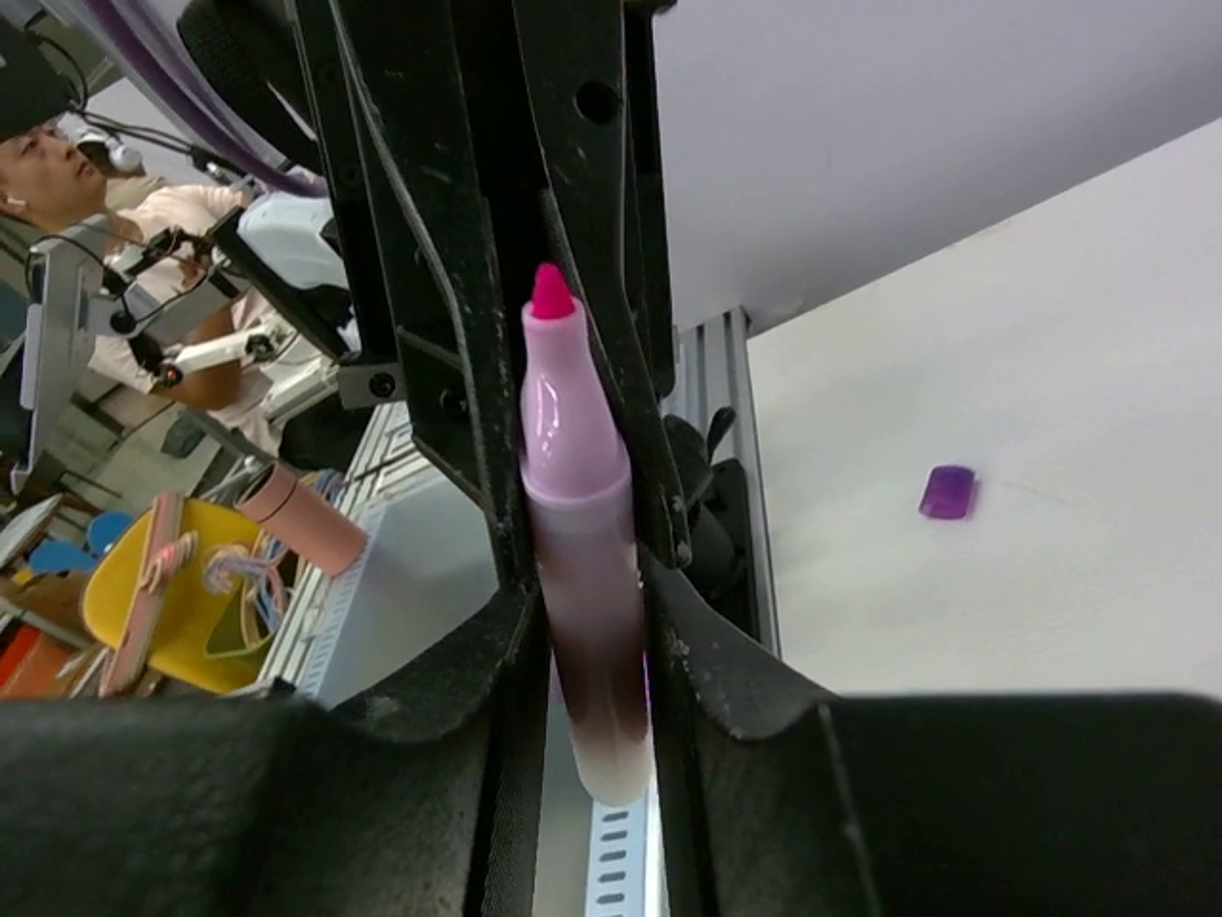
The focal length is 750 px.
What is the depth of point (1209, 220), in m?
0.478
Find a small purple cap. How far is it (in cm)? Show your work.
Location: (948, 497)
Edges: (948, 467), (948, 518)
Apparent size = 518 - 467 = 51 px
True size: about 3.2 cm
Distance = focal length * true size / apparent size = 750 * 3.2 / 51 = 47.1 cm
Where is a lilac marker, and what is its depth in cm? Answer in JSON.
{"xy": [575, 457], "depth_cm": 9.1}
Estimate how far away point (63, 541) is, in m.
3.321
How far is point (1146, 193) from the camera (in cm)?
52.3
